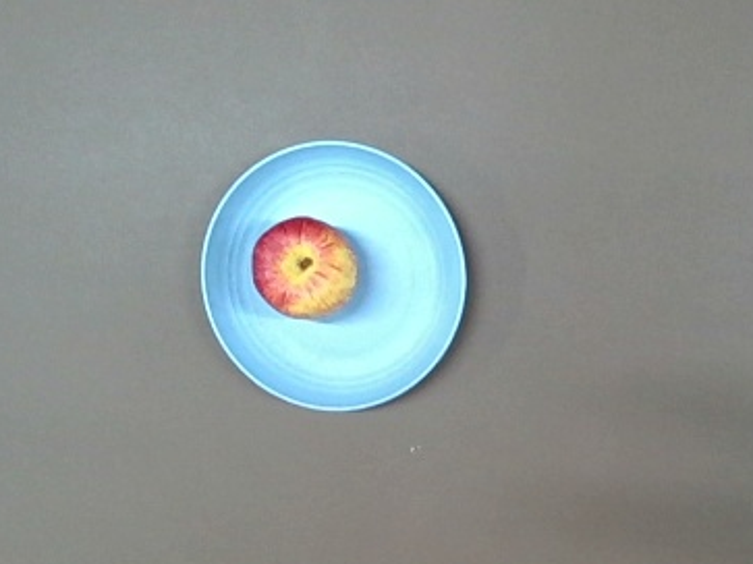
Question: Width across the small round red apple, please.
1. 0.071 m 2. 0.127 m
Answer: 1.

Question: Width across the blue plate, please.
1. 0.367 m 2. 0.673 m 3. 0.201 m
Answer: 3.

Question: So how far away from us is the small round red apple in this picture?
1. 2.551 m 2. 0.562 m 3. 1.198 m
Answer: 2.

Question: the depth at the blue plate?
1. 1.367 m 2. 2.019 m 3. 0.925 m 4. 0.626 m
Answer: 4.

